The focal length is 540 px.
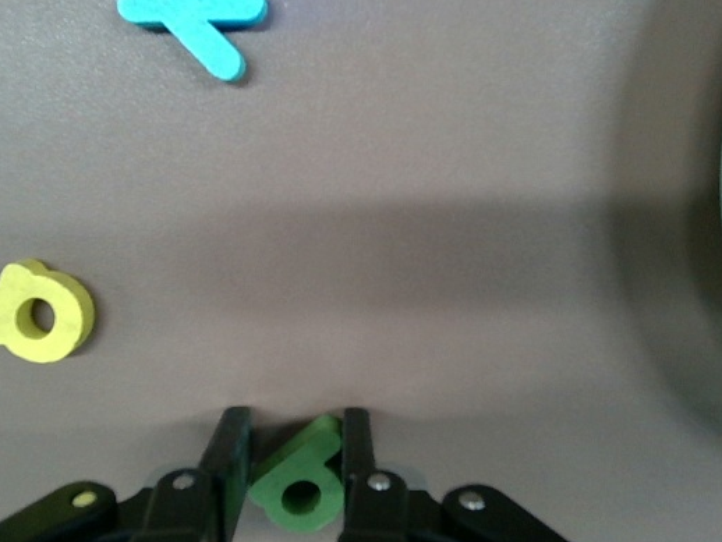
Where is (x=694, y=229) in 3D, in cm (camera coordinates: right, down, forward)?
(9.1, -1.2, 15.0)

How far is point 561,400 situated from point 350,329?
6.5cm

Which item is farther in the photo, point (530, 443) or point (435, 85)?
point (530, 443)

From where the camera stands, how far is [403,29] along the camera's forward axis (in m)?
0.135

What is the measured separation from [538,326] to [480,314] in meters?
0.017

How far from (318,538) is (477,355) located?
0.074 metres

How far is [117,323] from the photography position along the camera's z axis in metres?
0.148

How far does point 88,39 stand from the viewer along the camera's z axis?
5.15 inches

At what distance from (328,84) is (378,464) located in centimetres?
10.9

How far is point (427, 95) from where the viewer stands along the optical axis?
13.9 centimetres

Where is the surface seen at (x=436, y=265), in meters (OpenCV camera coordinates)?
(0.021, -0.002, 0.149)

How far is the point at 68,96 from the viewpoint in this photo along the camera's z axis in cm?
13.4

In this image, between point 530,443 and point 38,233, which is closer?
point 38,233

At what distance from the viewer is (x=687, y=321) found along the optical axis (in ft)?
0.513

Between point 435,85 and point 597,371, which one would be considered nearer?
point 435,85

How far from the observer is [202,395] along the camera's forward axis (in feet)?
0.506

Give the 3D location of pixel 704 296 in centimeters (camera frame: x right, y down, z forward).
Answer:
(9.6, 0.7, 15.5)

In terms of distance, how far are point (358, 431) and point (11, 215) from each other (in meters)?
0.110

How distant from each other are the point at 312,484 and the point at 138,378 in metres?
0.059

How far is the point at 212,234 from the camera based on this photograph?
14.4 cm

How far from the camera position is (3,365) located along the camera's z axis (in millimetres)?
149
